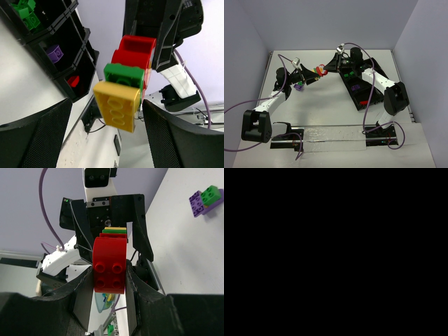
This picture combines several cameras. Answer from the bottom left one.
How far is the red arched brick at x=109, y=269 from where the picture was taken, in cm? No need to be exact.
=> The camera is 13cm from the red arched brick at x=109, y=269.
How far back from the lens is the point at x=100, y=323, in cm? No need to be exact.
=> It's roughly 127cm from the lens.
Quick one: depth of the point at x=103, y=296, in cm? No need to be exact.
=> That's 107cm.
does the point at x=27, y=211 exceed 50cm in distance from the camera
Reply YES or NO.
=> YES
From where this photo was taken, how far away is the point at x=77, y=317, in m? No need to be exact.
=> The depth is 0.08m.
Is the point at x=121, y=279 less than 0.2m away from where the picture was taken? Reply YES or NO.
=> YES
